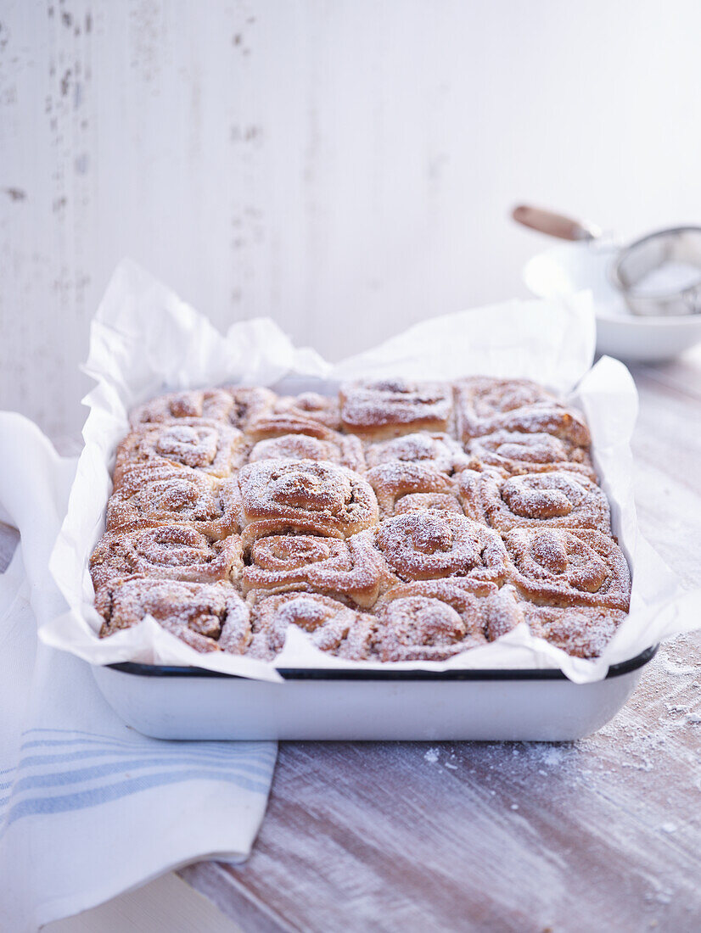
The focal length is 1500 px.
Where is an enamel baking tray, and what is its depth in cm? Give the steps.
Location: (368, 703)
Endpoints: (108, 699), (630, 694)
Size in pixels = sqrt((630 - 108)^2 + (699 - 694)^2) = 522 px
Real size ≈ 25.0 cm
Depth = focal length * real size / size in pixels = 1500 * 25.0 / 522 = 71.8 cm
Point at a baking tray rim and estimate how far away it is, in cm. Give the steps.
Location: (375, 677)
Endpoints: (109, 667), (655, 653)
Size in pixels = sqrt((655 - 109)^2 + (667 - 653)^2) = 546 px
Real size ≈ 25.3 cm
Depth = focal length * real size / size in pixels = 1500 * 25.3 / 546 = 69.5 cm
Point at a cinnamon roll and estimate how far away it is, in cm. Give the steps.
Location: (177, 610)
Endpoints: (95, 597), (249, 623)
Size in pixels = sqrt((249 - 95)^2 + (623 - 597)^2) = 156 px
Real size ≈ 7.8 cm
Depth = focal length * real size / size in pixels = 1500 * 7.8 / 156 = 75.0 cm
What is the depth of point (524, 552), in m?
0.809
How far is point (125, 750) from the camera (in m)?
0.737
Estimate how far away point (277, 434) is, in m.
0.953
